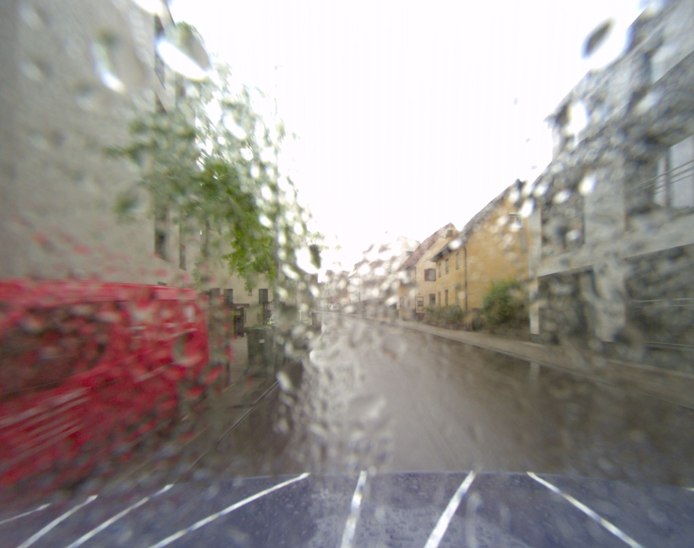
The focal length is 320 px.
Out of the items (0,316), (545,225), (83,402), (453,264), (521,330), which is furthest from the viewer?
(453,264)

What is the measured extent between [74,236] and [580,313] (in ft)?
46.3

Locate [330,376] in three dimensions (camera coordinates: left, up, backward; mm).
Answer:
(368, -2499, -7735)

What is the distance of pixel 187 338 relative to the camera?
4.14m

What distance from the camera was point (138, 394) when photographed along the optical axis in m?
3.13

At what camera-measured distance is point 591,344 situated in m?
9.63

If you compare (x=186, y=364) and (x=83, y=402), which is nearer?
(x=83, y=402)

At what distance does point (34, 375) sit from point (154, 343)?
0.92 meters

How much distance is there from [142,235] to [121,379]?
9608 millimetres

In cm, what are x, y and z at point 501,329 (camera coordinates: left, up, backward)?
(-769, -273, -1539)

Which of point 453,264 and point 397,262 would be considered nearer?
point 453,264

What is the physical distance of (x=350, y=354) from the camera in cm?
1109

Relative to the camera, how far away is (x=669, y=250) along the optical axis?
265 inches

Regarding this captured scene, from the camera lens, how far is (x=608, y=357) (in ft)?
27.4

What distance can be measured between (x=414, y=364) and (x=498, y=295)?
8.31 metres

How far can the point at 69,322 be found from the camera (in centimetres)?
266

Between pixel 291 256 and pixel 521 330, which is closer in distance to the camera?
pixel 291 256

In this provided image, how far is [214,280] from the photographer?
30.0 meters

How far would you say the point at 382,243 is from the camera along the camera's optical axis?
51543 millimetres

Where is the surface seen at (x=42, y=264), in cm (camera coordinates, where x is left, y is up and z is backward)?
(570, 15, -652)

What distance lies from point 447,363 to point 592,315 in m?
5.10

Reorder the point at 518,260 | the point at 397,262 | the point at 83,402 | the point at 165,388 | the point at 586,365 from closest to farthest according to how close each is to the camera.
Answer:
the point at 83,402 → the point at 165,388 → the point at 586,365 → the point at 518,260 → the point at 397,262

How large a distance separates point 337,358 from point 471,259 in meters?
14.4
